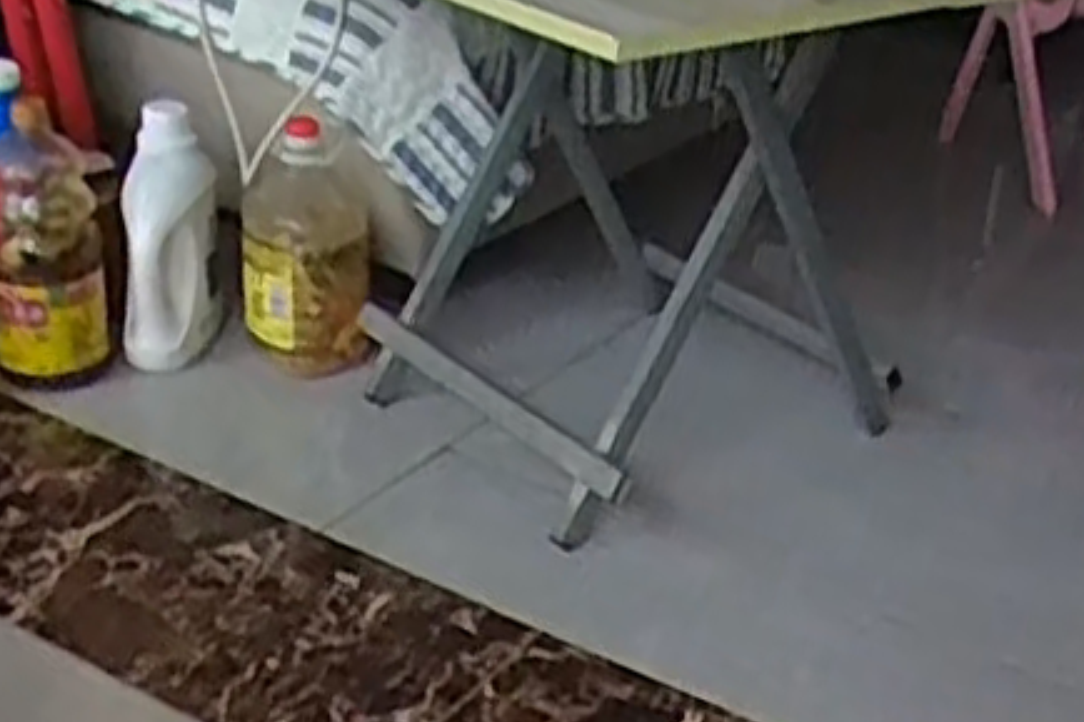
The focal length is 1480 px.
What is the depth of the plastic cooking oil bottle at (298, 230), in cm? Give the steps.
Opposite edges: (306, 114), (304, 375)
Physical size ≈ 28.2 cm
Size in the image = √((306 - 304)² + (375 - 114)²) = 261 px
Depth = focal length · physical size / size in the image = 1480 · 28.2 / 261 = 159.9 cm
